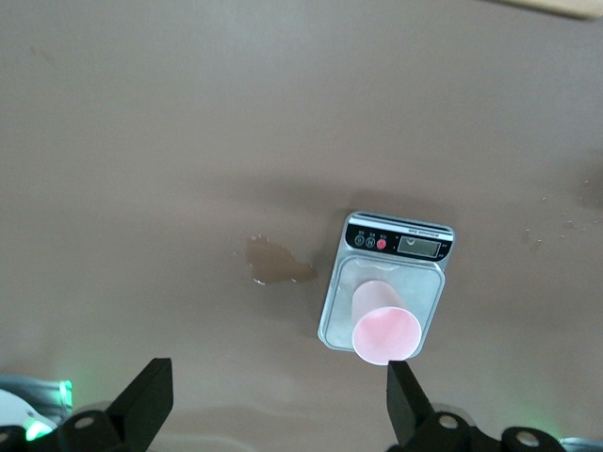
In camera coordinates, the surface at (468, 197) has a depth of 470 millimetres.
The photo places the surface at (581, 332) at a depth of 555 millimetres.
The distance separating the surface at (468, 197) and the surface at (168, 173) is roughly 381 millimetres.
Between the surface at (168, 173) and the surface at (521, 433), the one more in the foreground is the surface at (521, 433).
The camera sees the surface at (430, 42) at a depth of 404 millimetres.
The range from the camera to the surface at (307, 166) is 450 millimetres.
